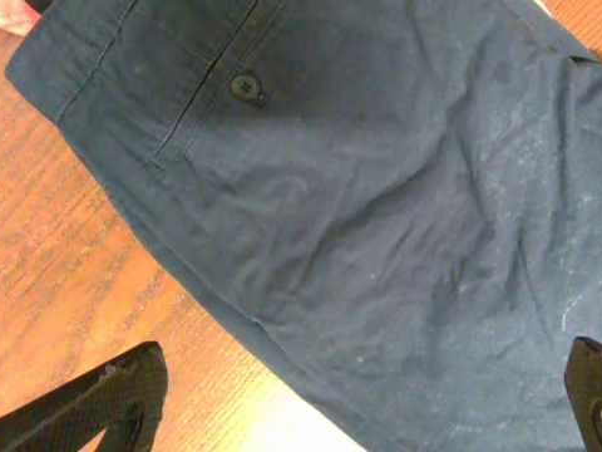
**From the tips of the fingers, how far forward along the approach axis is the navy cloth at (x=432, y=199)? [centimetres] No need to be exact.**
16 centimetres

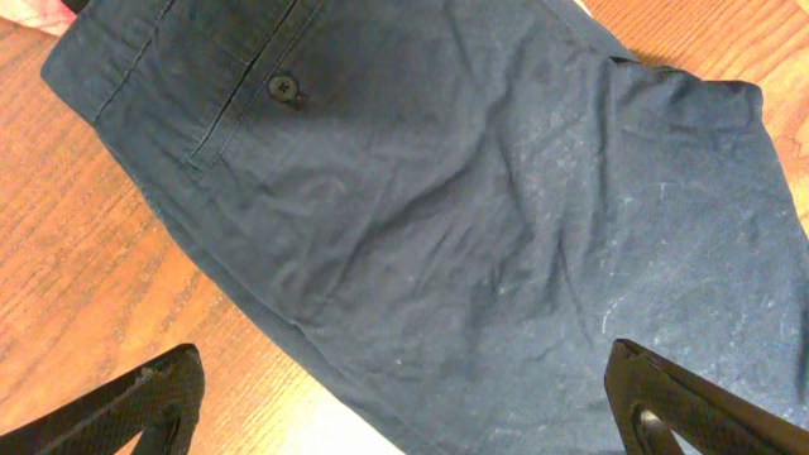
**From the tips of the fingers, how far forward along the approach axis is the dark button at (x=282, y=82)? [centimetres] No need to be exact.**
17 centimetres

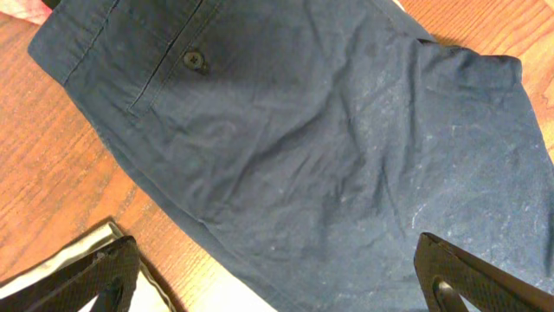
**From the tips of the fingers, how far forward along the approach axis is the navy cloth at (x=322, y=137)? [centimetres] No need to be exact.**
16 centimetres

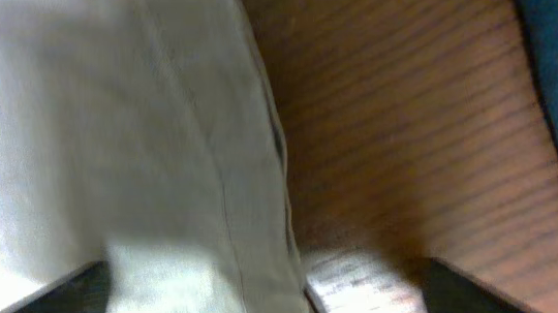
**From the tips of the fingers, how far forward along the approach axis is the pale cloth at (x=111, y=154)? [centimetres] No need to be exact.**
1 centimetre

